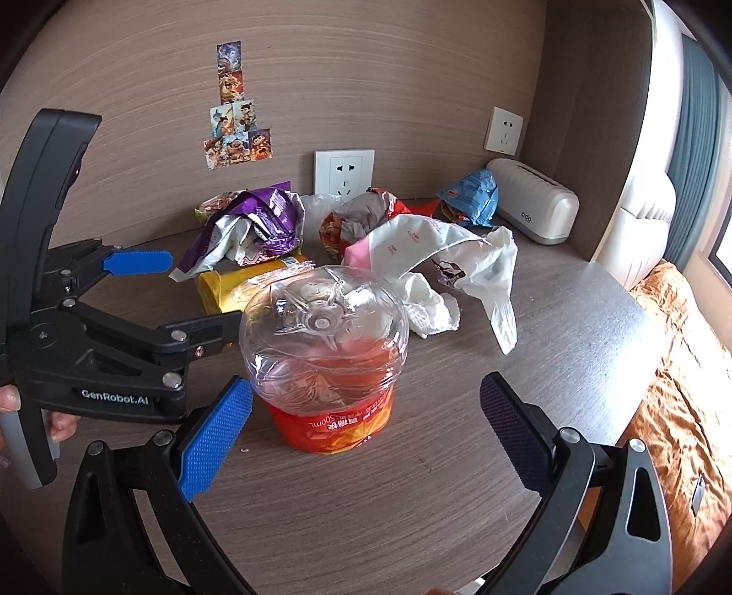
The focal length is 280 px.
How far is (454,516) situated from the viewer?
12.5 centimetres

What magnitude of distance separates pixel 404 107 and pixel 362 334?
1.173 feet

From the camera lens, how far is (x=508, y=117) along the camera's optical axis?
379 millimetres

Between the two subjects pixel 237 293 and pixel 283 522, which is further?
pixel 237 293

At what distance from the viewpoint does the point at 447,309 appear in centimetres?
21.3

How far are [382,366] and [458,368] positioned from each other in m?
0.115

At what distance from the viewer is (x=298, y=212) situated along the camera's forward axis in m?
0.218

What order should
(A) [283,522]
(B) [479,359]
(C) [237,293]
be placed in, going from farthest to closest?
(B) [479,359] → (C) [237,293] → (A) [283,522]

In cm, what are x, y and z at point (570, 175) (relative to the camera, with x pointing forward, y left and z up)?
(36.4, -36.5, 22.4)

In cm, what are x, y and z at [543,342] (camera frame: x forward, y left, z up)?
(23.4, -17.4, -4.0)

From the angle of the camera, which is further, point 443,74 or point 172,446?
point 443,74

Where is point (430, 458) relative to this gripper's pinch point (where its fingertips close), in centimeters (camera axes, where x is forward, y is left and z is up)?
(2.6, -4.0, -6.3)

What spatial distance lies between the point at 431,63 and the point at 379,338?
399 mm

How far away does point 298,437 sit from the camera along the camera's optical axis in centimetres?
13.6

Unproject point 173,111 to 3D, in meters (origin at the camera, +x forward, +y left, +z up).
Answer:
(0.215, 0.224, 0.222)

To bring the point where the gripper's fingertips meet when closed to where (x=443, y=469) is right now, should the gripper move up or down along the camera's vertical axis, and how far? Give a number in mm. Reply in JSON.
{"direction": "down", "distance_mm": 69}

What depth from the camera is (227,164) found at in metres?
0.295

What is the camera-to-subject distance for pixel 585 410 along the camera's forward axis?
0.178 meters

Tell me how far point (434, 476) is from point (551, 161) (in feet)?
1.758

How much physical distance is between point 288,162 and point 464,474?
1.247 feet

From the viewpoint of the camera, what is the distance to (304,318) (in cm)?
12.3

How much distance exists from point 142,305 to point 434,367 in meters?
0.285

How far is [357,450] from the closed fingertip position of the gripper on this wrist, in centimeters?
6.3

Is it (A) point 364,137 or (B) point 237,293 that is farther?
(A) point 364,137

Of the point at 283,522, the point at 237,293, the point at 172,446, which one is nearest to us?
the point at 172,446

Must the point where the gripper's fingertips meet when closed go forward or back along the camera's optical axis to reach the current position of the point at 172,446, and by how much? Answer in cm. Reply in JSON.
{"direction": "back", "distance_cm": 6.8}

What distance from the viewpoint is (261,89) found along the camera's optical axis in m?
0.246
